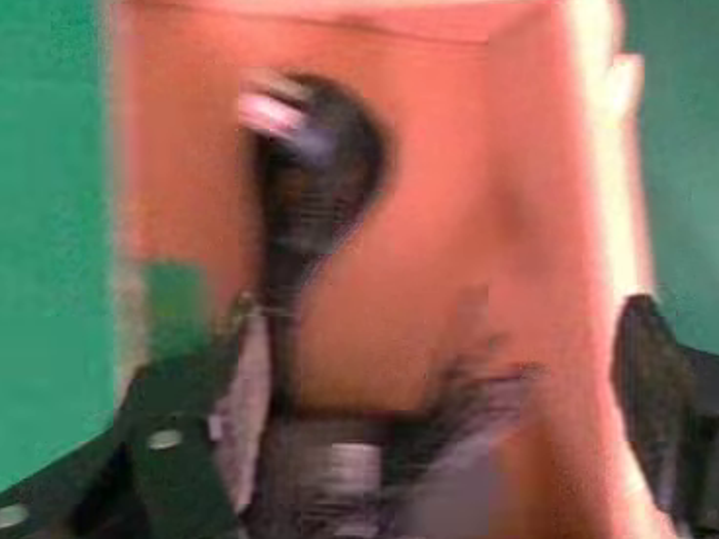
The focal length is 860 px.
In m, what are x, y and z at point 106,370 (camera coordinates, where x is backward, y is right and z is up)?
(-0.320, -0.094, -0.038)

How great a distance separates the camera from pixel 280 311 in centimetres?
34.8

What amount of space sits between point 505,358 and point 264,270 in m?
0.124

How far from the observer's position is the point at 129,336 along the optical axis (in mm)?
323

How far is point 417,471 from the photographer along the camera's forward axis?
35.7cm

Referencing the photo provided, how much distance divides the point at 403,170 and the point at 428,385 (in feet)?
0.328

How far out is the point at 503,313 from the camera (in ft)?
1.322

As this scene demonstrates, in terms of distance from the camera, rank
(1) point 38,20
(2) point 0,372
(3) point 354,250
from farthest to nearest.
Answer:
(3) point 354,250 → (1) point 38,20 → (2) point 0,372

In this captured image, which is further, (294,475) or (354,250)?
(354,250)

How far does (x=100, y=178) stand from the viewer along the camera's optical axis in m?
0.336

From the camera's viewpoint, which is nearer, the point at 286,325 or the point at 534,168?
the point at 286,325

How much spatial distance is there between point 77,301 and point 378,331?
0.127 meters

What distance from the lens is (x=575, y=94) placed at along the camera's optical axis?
0.380 meters

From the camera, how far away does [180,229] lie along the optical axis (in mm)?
344

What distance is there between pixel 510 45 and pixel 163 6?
0.540 ft

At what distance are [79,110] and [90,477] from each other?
26.0cm

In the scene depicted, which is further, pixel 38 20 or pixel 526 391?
pixel 526 391

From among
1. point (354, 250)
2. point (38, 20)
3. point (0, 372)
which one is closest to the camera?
point (0, 372)

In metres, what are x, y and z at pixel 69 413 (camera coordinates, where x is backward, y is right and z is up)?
(-0.311, -0.105, -0.052)

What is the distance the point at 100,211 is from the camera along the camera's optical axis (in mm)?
333

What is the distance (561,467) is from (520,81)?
0.601 ft

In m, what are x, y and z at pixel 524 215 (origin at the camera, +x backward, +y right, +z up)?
(-0.403, 0.079, 0.025)

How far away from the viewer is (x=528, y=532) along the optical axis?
1.280ft
